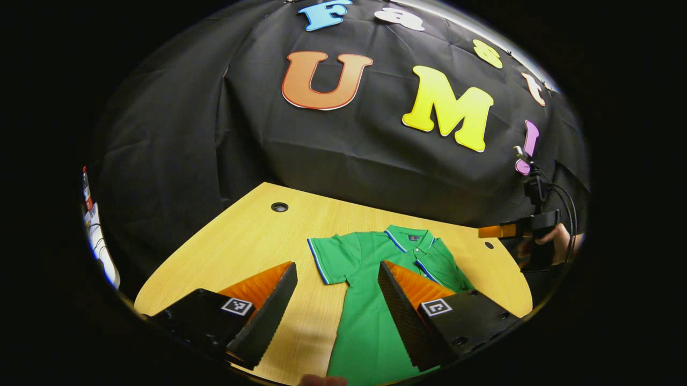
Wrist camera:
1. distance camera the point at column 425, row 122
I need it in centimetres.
Close to 47.6 centimetres.
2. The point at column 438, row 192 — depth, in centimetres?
Roughly 56.7 centimetres from the viewpoint.
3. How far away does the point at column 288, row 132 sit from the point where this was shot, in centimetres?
Depth: 54.1 centimetres.
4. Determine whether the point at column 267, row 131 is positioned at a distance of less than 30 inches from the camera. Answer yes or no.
Yes
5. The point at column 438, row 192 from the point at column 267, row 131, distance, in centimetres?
Close to 67.8 centimetres.
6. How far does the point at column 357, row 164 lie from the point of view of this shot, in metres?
Roughly 0.569 metres from the viewpoint.
